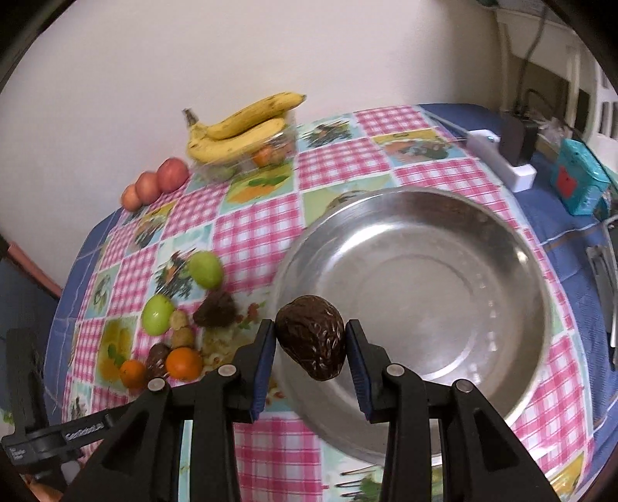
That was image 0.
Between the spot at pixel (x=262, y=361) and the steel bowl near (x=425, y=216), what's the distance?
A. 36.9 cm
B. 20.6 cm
B
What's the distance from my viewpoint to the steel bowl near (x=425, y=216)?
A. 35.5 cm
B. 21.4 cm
B
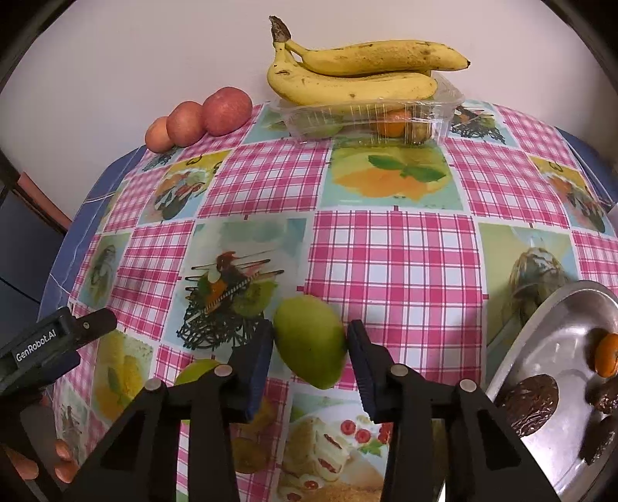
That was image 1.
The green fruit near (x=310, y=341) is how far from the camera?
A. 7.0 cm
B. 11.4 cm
B
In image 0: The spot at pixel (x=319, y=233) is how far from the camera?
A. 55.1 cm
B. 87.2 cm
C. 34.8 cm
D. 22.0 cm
D
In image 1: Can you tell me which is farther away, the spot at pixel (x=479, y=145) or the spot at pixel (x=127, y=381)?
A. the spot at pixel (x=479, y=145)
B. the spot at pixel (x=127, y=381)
A
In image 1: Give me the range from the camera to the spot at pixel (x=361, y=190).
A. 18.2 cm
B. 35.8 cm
A
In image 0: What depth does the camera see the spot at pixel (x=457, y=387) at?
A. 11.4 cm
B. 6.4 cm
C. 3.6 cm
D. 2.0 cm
B
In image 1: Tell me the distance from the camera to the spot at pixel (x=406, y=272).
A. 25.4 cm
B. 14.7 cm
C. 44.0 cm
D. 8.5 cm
B
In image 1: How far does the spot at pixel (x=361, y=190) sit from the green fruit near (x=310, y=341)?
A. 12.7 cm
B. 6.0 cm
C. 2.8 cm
A
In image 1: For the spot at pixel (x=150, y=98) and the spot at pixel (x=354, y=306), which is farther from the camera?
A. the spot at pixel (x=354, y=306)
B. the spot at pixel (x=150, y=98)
B
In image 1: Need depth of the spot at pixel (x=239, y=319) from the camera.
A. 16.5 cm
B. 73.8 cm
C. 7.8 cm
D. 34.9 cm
A
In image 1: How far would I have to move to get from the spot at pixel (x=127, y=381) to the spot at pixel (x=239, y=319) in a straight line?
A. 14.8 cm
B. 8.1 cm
A
